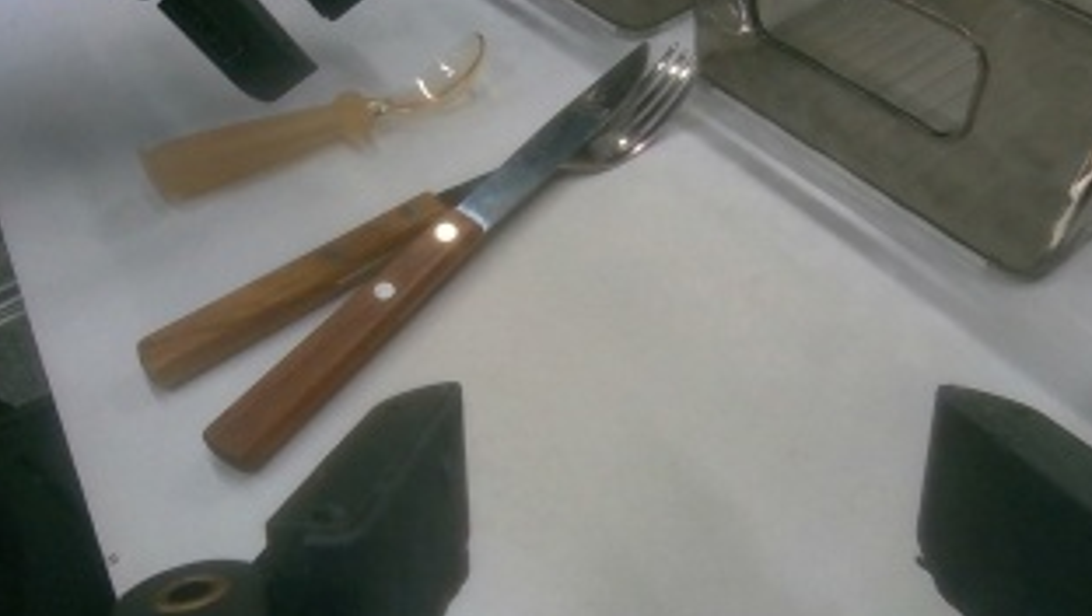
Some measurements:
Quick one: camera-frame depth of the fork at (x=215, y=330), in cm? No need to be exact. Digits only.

22

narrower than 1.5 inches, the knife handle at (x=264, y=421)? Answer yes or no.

yes

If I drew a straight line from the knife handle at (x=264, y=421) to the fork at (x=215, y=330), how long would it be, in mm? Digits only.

40

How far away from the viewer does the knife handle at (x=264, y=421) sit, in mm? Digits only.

197

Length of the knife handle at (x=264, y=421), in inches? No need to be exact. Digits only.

4

